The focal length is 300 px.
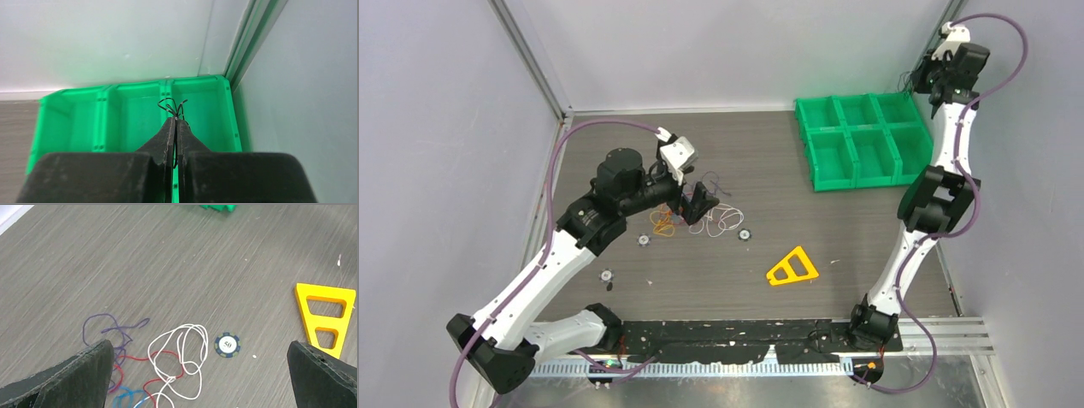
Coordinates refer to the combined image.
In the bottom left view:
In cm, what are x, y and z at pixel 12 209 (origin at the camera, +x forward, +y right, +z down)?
(61.5, -32.1, -18.8)

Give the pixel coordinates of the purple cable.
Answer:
(112, 331)

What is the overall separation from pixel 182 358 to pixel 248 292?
6.08 inches

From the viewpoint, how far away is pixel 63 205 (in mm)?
608

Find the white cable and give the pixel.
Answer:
[177,364]

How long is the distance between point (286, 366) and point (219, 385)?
0.349 ft

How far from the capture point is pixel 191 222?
56.1 centimetres

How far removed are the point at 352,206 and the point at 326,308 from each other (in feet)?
0.758

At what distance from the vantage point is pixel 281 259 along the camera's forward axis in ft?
1.669

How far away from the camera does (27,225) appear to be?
0.596 metres

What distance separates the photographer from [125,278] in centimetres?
52.5

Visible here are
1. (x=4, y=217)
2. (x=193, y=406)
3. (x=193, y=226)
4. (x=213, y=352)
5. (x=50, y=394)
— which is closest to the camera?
(x=50, y=394)

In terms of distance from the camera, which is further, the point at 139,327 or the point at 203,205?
the point at 203,205

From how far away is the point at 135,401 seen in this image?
0.439 metres

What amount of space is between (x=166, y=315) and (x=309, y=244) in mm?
287

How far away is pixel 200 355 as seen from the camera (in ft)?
1.496

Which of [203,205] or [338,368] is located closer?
[338,368]

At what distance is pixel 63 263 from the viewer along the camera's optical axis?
0.552 metres

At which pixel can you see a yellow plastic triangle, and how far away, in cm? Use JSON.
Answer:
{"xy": [324, 316], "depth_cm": 44.6}

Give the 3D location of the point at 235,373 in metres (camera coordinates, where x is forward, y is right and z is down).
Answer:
(0.438, 0.086, 0.100)
